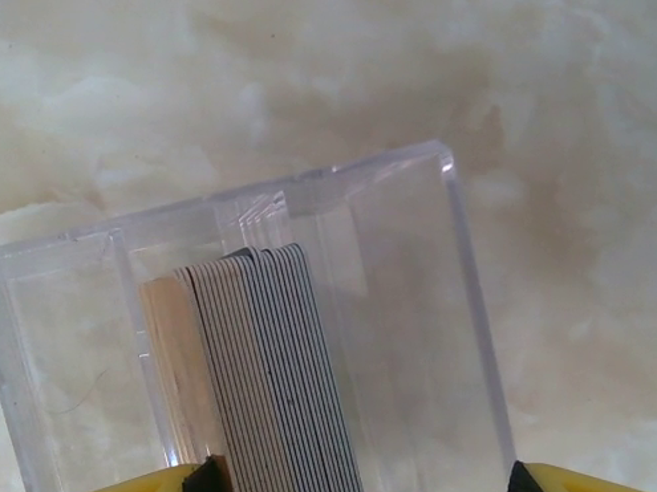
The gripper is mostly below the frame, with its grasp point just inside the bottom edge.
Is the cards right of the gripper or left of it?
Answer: left
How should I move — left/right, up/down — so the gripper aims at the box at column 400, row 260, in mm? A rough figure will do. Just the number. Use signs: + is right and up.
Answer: 12, 10
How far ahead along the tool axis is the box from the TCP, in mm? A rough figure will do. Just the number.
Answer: 83
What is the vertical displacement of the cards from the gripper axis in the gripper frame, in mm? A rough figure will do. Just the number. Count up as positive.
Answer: 14
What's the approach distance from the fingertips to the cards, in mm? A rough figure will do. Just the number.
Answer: 6
